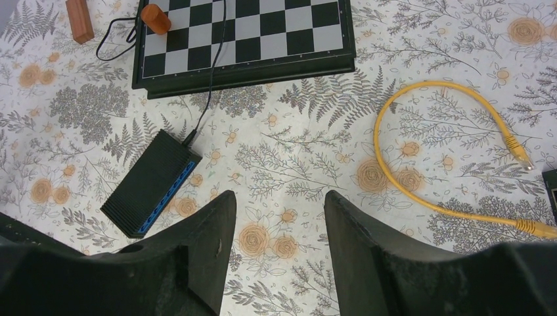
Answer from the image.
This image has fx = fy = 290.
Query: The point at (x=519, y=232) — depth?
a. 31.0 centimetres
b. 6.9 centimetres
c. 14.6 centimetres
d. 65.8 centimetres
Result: a. 31.0 centimetres
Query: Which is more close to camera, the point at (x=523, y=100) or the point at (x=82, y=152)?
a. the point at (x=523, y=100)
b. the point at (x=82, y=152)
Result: a. the point at (x=523, y=100)
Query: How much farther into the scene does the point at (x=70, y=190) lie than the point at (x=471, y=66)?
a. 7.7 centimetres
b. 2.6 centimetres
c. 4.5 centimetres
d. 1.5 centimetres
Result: a. 7.7 centimetres
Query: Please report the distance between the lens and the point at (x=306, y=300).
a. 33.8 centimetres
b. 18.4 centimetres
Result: a. 33.8 centimetres
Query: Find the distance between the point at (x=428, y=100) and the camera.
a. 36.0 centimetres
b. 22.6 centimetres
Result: a. 36.0 centimetres
